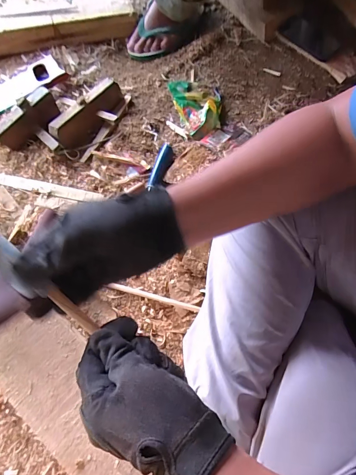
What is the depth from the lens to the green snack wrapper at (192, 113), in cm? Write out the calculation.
Opposite edges: (194, 82), (194, 139)
Physical span across the view ≈ 13.2 cm
Apparent span = 139 - 82 = 57 px
Focal length ≈ 310 px
Distance = focal length · physical span / apparent span = 310 · 13.2 / 57 = 71.8 cm
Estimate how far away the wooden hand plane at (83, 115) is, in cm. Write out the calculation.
Opposite edges: (51, 150), (118, 84)
Physical span across the view ≈ 20.8 cm
Apparent span = √((118 - 51)² + (150 - 84)²) = 94 px
Distance = focal length · physical span / apparent span = 310 · 20.8 / 94 = 68.6 cm
